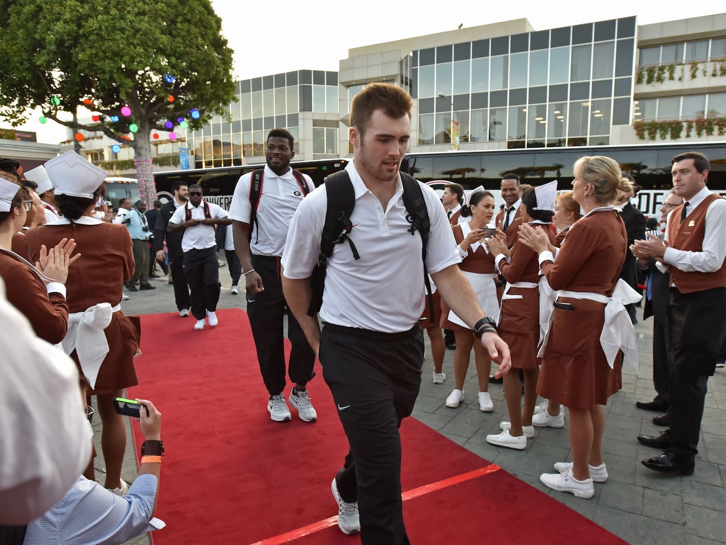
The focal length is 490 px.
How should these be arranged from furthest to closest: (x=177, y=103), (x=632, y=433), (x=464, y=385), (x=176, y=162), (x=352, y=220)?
(x=176, y=162), (x=177, y=103), (x=464, y=385), (x=632, y=433), (x=352, y=220)

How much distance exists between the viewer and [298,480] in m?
3.35

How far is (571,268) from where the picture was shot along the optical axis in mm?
2964

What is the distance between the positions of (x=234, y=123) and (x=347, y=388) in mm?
46330

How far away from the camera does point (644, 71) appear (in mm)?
26732

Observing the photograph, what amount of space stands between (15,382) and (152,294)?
11004 mm

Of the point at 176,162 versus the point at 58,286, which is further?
the point at 176,162

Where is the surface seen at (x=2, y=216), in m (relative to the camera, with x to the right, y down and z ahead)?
(-1.58, -0.25, 2.22)

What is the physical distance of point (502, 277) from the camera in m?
4.85

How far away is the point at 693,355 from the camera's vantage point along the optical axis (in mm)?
3281

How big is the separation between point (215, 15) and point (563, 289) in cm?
2525

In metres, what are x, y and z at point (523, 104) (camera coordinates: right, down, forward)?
(9.83, -10.29, 29.56)

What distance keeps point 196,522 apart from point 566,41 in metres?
31.7

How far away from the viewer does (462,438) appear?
394 cm

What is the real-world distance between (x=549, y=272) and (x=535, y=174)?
12994 mm

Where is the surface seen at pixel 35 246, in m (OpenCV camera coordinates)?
(-1.91, -0.15, 2.93)

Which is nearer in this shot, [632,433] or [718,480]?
[718,480]

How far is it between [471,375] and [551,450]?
178 centimetres

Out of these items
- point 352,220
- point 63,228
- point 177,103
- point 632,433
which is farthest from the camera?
point 177,103

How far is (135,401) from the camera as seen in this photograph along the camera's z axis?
1.97 meters

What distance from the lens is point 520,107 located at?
2965 centimetres

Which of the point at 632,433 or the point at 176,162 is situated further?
the point at 176,162

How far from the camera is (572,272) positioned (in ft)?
9.76
